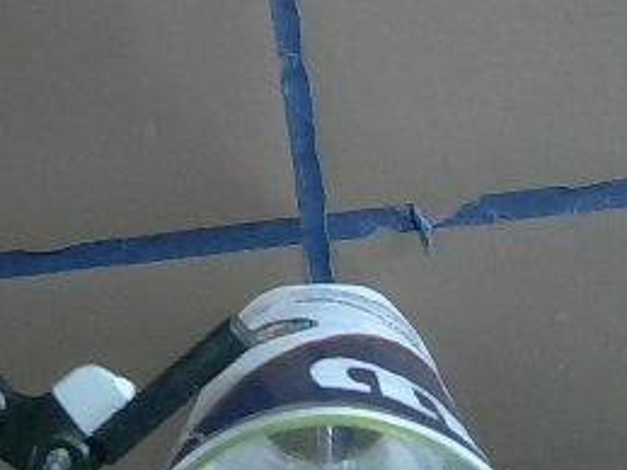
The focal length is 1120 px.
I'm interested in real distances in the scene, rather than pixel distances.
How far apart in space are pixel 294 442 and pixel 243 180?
190 mm

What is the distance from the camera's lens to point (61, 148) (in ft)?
1.322

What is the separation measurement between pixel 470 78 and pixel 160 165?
115 millimetres

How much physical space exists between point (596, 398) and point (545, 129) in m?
0.094

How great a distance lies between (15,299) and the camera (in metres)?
0.406

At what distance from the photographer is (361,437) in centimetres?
22.8

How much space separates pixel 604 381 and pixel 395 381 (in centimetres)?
18.8

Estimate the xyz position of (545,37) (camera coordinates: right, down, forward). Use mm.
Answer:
(82, -70, 401)

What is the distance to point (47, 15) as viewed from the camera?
39.9cm

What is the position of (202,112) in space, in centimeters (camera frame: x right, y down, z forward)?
(-4.0, -4.4, 40.2)

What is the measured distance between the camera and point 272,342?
0.857 ft

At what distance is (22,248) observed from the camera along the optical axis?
406mm

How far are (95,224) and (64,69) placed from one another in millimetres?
58

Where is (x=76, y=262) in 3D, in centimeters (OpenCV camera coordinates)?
(-8.6, 1.1, 40.6)

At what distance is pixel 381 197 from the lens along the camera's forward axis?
1.328 feet

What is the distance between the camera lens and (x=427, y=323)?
1.338 ft

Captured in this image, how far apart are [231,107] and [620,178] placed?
138 millimetres

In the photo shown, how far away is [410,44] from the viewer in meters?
0.401
